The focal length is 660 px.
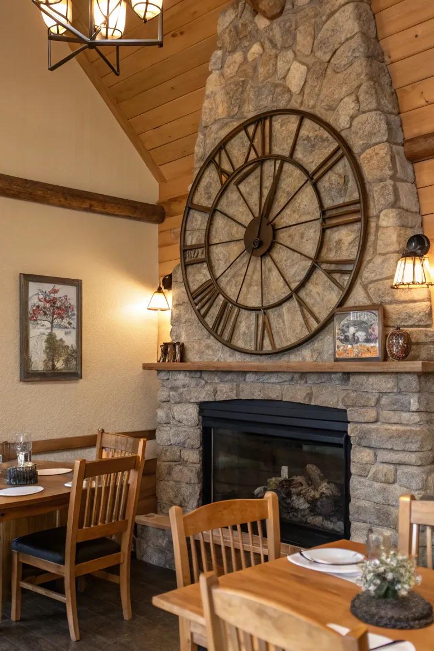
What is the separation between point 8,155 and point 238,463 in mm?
2743

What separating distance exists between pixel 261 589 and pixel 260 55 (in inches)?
140

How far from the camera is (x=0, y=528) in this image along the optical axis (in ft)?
12.6

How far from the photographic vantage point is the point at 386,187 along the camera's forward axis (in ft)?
11.9

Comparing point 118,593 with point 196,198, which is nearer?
point 118,593

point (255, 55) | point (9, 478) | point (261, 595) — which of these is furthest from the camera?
point (255, 55)

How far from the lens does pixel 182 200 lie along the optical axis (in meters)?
5.47

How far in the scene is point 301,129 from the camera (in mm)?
4128

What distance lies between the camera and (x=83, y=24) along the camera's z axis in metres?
5.15

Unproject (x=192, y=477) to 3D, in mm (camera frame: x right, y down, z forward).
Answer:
(-171, 1077, 4669)

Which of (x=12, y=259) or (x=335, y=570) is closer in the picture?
(x=335, y=570)

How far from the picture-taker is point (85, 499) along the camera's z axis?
3.88 metres

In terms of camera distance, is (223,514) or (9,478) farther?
(9,478)

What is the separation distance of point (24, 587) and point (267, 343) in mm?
2014

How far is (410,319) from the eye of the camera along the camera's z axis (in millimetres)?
3579

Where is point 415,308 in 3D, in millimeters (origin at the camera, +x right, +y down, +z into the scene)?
(1069, -93, 3568)

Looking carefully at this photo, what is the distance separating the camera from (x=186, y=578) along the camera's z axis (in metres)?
2.13

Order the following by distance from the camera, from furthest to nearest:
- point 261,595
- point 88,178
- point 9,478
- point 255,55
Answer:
point 88,178, point 255,55, point 9,478, point 261,595

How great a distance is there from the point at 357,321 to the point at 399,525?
1579 millimetres

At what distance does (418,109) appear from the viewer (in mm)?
3713

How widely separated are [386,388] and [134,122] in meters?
3.24

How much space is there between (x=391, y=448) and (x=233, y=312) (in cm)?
149

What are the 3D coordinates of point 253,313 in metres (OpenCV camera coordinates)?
(0.24, -0.08, 4.37)
